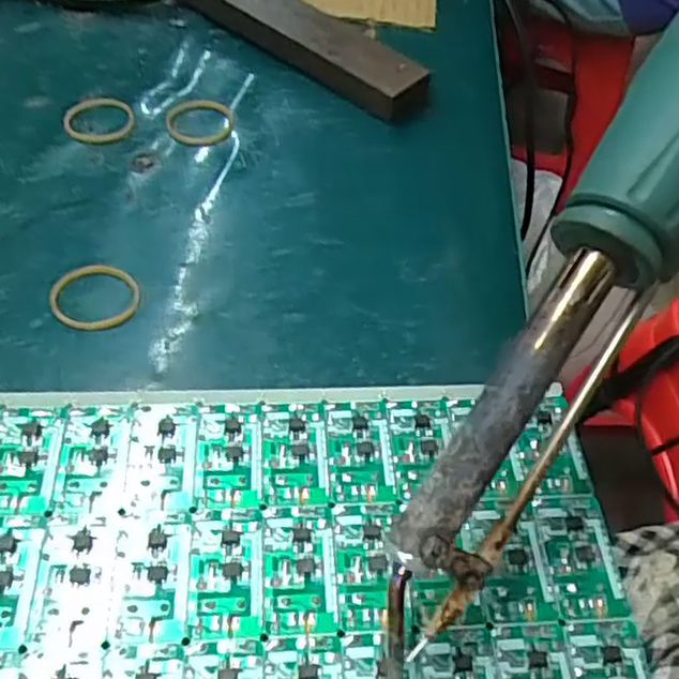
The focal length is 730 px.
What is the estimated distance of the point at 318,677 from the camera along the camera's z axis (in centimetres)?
17.6

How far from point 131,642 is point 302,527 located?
0.051 metres

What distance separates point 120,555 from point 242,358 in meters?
0.080

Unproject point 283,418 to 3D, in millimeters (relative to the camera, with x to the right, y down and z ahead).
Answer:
(-17, 24, 221)

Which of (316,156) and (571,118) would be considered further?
(571,118)

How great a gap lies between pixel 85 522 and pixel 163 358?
6.6 centimetres

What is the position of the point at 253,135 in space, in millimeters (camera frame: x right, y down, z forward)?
(-39, -91, 325)

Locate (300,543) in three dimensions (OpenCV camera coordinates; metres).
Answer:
(-0.011, 0.055, 0.197)

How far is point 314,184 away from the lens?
30.7 cm

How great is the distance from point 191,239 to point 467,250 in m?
0.110

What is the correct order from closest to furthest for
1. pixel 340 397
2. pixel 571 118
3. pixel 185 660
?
pixel 185 660
pixel 340 397
pixel 571 118

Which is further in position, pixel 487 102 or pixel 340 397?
pixel 487 102

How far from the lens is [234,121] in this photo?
1.087 feet

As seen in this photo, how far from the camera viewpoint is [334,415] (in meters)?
0.223

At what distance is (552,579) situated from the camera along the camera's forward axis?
195mm

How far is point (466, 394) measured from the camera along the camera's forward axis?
232 millimetres

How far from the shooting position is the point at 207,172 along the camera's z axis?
0.309 m

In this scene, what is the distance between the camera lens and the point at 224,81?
348 millimetres

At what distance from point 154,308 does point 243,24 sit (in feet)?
0.597

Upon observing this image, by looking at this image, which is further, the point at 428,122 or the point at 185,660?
the point at 428,122

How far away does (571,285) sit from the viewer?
0.554 ft

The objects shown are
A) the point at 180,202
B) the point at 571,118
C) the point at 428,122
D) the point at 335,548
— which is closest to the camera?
the point at 335,548

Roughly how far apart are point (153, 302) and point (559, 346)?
15.2 cm
